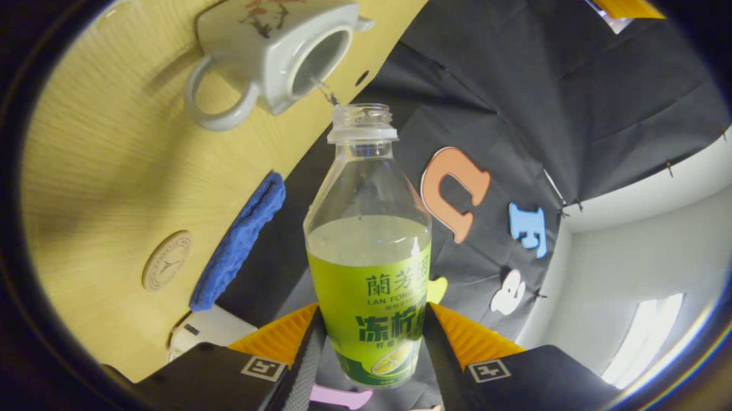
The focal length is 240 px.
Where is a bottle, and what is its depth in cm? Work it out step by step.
Location: (368, 220)
Edges: (306, 246), (429, 246)
Apparent size = 429 - 306 = 123 px
Actual size ≈ 5.4 cm
Distance from the camera = focal length * actual size / apparent size = 240 * 5.4 / 123 = 10.5 cm
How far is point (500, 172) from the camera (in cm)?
101.5
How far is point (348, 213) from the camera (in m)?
0.10
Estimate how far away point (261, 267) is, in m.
0.58
